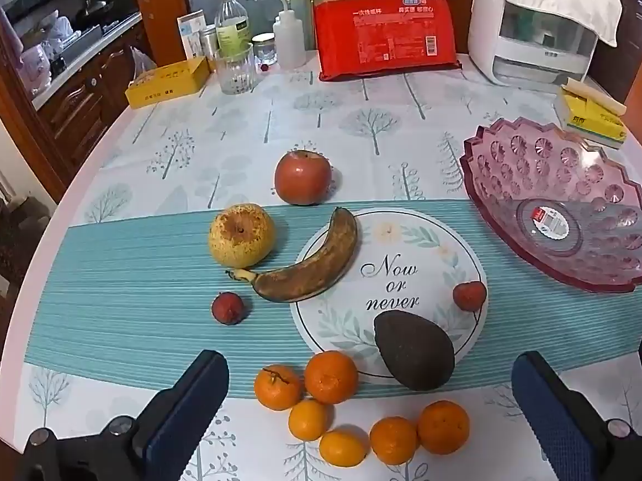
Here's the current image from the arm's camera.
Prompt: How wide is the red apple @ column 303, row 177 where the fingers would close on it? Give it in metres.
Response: about 0.067 metres

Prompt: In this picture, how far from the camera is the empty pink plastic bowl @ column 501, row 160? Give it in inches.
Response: about 16.0 inches

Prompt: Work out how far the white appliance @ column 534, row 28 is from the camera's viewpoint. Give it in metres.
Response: about 0.478 metres

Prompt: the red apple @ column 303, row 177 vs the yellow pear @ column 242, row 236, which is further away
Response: the red apple

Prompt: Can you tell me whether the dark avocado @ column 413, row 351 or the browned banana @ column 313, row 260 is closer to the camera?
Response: the dark avocado

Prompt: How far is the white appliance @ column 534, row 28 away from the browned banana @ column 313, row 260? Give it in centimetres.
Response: about 59.6 centimetres

